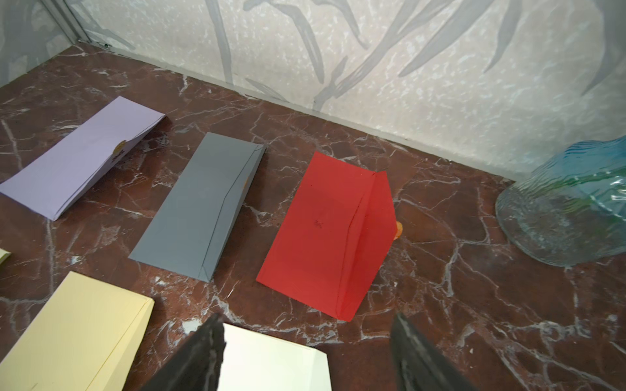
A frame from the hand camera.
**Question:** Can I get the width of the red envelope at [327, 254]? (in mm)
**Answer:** Maybe 144mm.

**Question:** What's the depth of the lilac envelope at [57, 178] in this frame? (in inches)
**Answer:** 12.9in or so.

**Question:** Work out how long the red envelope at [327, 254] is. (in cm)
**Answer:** That's around 21.8cm.

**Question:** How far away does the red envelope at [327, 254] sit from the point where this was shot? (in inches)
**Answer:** Roughly 11.8in from the viewpoint.

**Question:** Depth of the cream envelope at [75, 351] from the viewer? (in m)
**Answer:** Maybe 0.233m.

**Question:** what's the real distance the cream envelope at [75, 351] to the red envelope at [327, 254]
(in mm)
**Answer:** Roughly 294mm.

